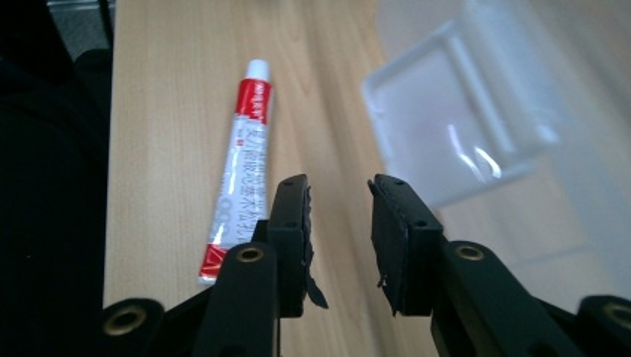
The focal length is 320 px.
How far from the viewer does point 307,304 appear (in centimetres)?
16.3

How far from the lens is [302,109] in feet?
0.691

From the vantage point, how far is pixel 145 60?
0.221 m

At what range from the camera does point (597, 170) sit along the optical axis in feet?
0.662

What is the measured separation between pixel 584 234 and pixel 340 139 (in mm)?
151

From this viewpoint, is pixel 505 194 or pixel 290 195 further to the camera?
pixel 505 194

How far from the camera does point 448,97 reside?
12.7cm

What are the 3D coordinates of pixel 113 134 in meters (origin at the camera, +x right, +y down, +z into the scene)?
(-0.123, -0.027, 0.197)

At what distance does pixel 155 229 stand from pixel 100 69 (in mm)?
178

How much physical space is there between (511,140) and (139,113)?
0.666 ft

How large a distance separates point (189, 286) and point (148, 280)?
0.022m

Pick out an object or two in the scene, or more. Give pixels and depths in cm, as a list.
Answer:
- tube (241, 170): 17.1 cm

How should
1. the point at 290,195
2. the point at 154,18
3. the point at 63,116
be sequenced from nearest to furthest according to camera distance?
the point at 290,195, the point at 63,116, the point at 154,18

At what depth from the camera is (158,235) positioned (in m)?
0.173

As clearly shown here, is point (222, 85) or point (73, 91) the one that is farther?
point (73, 91)

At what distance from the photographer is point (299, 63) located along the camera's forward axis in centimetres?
22.6

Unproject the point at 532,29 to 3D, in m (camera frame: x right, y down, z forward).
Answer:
(0.170, -0.117, 0.251)

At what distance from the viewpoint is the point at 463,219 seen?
0.186m
